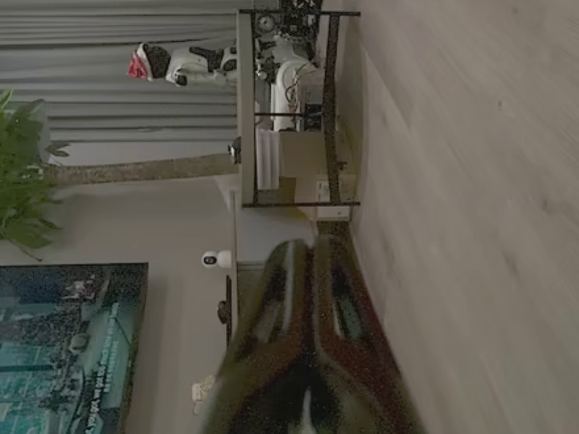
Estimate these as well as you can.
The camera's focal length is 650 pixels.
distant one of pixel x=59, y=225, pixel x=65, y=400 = pixel x=59, y=225
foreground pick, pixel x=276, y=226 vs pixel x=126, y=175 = pixel x=276, y=226
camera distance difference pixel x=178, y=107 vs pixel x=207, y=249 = 0.8 m
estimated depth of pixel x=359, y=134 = 2.5 m
